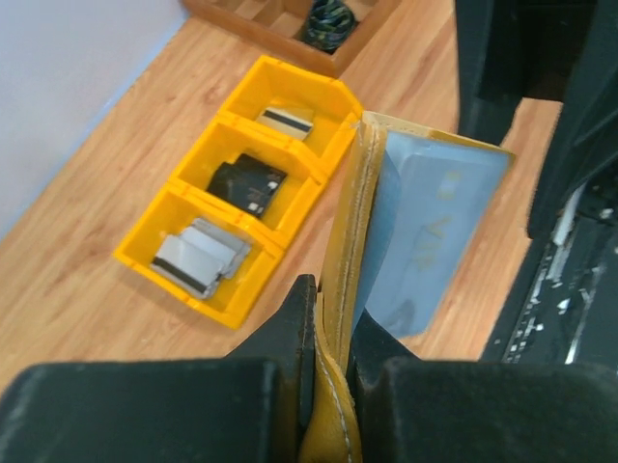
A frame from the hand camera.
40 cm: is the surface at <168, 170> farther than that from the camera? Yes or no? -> yes
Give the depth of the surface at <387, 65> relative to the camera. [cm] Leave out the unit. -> 68.5
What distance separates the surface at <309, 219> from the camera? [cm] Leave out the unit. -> 60.1
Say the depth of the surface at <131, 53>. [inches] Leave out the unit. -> 29.3
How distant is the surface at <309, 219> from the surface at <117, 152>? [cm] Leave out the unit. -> 35.1
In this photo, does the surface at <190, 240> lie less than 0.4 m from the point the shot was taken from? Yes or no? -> no
